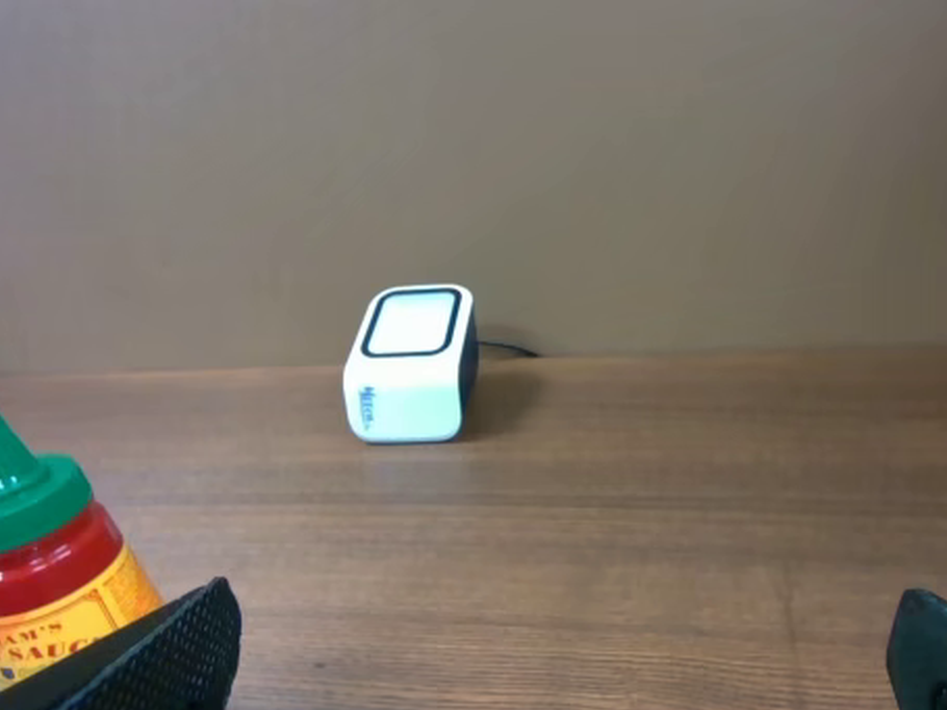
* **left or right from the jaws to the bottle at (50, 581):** Left
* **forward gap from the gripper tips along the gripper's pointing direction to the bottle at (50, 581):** 86 mm
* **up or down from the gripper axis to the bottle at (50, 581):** Down
